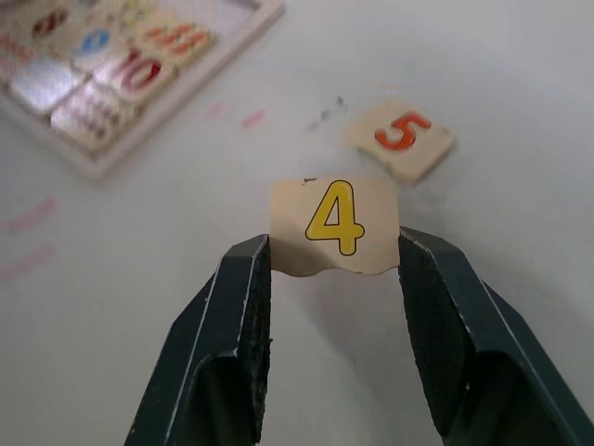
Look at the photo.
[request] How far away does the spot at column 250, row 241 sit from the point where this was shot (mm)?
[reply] 96
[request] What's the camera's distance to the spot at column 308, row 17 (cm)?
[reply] 18.1
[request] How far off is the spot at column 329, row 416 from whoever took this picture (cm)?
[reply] 9.6
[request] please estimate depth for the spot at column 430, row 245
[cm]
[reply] 8.2
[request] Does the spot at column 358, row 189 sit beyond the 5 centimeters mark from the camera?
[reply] yes
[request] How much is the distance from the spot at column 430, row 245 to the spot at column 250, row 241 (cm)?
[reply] 4.5
